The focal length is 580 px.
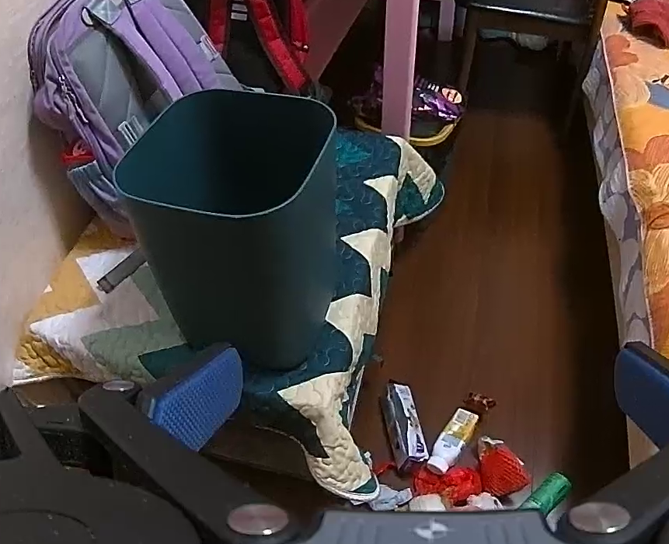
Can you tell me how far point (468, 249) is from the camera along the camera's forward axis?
140.2cm

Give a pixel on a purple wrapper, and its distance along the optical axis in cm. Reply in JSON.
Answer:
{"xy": [402, 422], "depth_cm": 103.8}

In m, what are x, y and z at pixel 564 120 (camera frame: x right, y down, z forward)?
(0.692, -0.455, 1.620)

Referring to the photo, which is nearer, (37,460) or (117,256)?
(37,460)

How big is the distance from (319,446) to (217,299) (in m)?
0.24

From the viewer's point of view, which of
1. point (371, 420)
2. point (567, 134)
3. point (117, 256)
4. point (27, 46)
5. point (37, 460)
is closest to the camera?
point (37, 460)

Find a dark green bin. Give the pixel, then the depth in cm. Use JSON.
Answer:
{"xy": [238, 220], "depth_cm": 53.9}

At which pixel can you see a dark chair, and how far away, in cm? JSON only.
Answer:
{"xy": [544, 1], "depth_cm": 146.5}

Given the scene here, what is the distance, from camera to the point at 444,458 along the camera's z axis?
3.296 ft

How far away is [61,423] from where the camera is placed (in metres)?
0.09

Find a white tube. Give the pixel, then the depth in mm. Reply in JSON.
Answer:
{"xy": [454, 441], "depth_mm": 1024}

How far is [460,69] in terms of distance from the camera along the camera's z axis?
1586mm

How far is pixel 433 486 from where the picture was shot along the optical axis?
97.7 cm

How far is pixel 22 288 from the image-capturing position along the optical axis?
827 millimetres

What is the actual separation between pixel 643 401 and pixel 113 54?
0.84 metres

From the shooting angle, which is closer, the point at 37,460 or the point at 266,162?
the point at 37,460

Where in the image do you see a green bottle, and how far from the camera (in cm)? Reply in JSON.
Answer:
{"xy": [548, 491], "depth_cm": 92.1}

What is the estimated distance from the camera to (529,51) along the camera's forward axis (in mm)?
2069

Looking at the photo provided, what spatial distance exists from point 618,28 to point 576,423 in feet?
3.54

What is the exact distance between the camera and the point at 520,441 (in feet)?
3.48

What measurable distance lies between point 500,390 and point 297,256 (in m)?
0.69

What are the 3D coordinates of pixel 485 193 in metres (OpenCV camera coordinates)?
(0.409, -0.211, 1.537)
